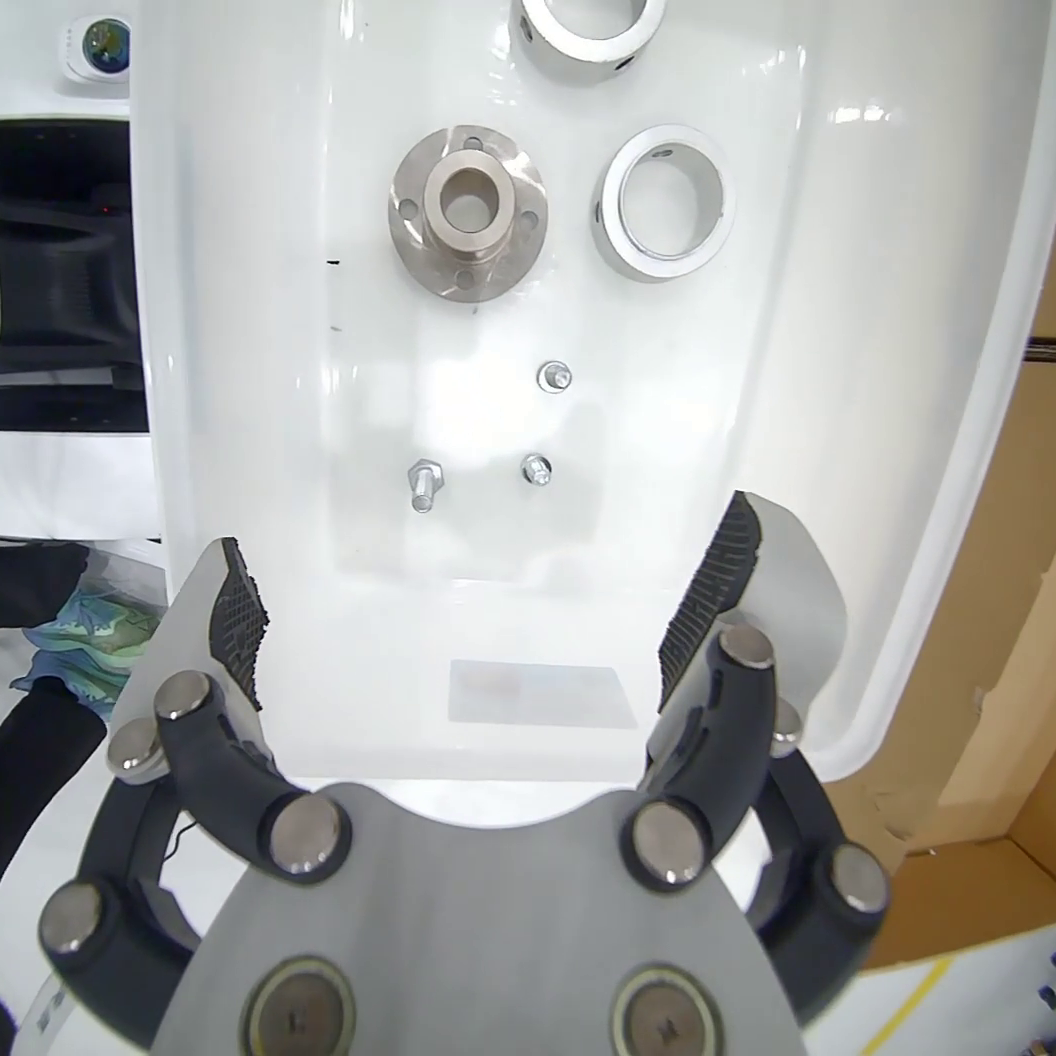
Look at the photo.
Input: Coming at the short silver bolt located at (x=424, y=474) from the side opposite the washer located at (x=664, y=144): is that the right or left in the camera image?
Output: Left
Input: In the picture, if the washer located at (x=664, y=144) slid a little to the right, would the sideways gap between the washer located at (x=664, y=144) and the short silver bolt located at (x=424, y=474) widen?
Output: Yes
